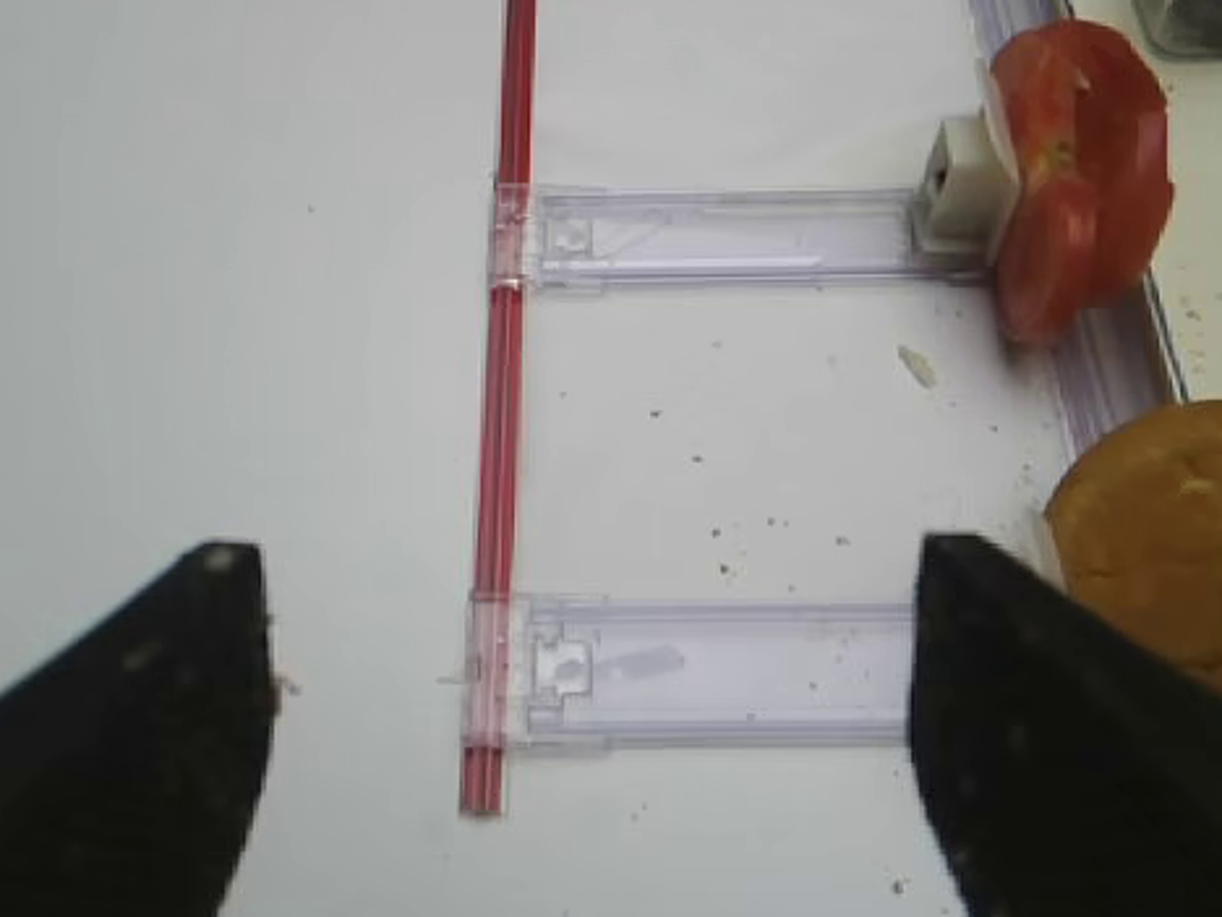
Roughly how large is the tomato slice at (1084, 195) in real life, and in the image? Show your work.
Real size ≈ 8.3 cm
Endpoints: (1080, 21), (1087, 303)
Apparent size = √((1087 - 1080)² + (303 - 21)²) = 282 px
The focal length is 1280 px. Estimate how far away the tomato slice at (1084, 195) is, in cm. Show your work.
Depth = focal length × real size / apparent size = 1280 × 8.3 / 282 = 37.7 cm
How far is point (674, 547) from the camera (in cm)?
35.0
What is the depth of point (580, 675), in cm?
33.2
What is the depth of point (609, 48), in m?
0.45
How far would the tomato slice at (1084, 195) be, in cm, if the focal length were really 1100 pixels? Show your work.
Depth = focal length × real size / apparent size = 1100 × 8.3 / 282 = 32.4 cm
